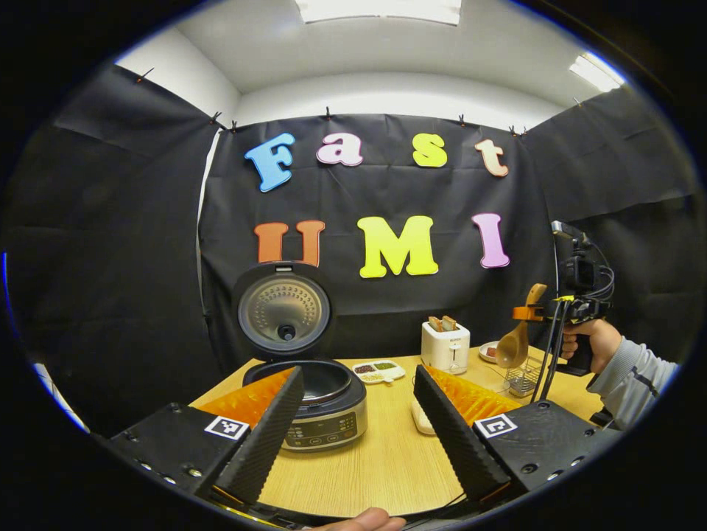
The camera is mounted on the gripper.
1. How far into the scene is pixel (398, 155), counting from the camera?
99.0 cm.
2. Along the optical axis, what's the offset from the open rice cooker located at (319, 402) to pixel (283, 263)?
13.8 cm.
3. What distance is there between pixel (283, 263) and the open rice cooker located at (319, 402)?
27.8 cm.
4. What's the range from the camera to pixel (245, 231)?
93.6 cm.
5. Camera distance of pixel (317, 436)?
25.9 cm.
6. In the actual world, pixel (358, 240) is how far from pixel (245, 231)?
49.0 cm.
7. Distance between pixel (398, 155) and pixel (328, 122) please
42.8 cm.
8. Pixel (224, 183) is how far from pixel (317, 436)?
114.7 cm.
